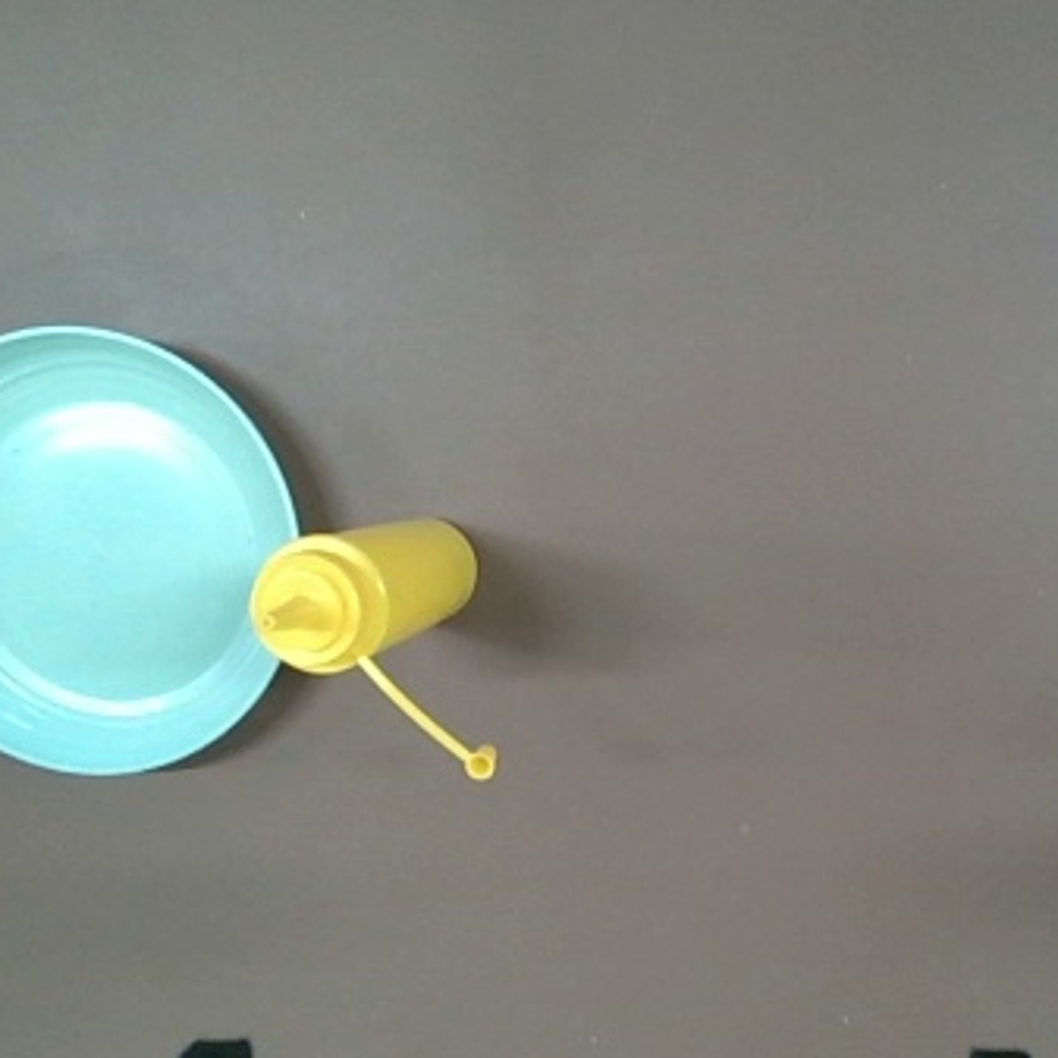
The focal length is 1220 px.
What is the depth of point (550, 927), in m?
0.574
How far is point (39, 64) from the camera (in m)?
0.525
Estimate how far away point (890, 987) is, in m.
0.570
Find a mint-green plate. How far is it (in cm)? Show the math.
Pixel: (76, 503)
Opposite edges: (41, 764), (109, 333)
Span in the image = sqrt((109 - 41)^2 + (764 - 333)^2) = 436 px
True span: about 19.8 cm
Distance from the camera = focal length * true span / span in the image = 1220 * 19.8 / 436 = 55.4 cm
